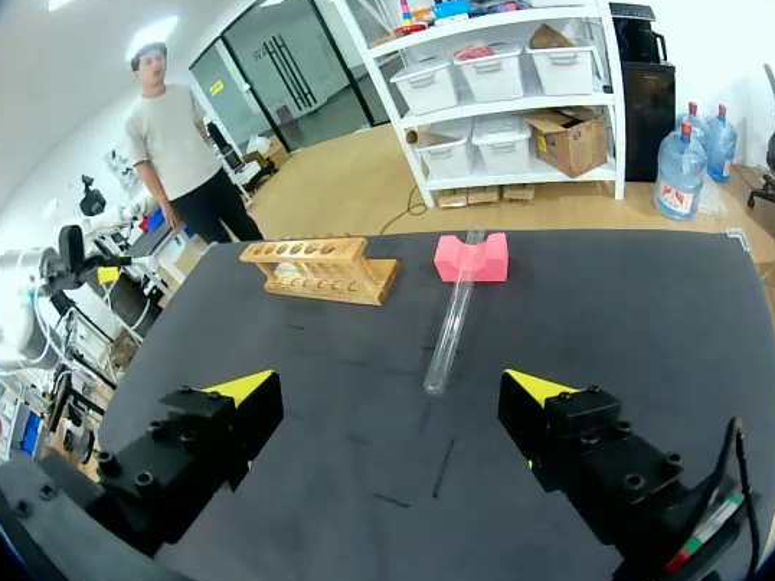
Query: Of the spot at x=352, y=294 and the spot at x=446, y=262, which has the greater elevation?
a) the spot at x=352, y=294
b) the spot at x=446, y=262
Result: b
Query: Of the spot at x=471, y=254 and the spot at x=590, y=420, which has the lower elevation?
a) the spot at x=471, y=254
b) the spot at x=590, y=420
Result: a
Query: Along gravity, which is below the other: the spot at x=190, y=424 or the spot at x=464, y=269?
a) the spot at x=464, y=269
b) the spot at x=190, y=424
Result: a
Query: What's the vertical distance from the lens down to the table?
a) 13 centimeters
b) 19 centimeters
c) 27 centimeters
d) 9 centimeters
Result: c
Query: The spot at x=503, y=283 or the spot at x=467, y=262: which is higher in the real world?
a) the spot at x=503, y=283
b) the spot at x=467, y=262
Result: b
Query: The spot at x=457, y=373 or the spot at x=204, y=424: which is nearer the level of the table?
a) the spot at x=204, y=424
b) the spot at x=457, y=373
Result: b
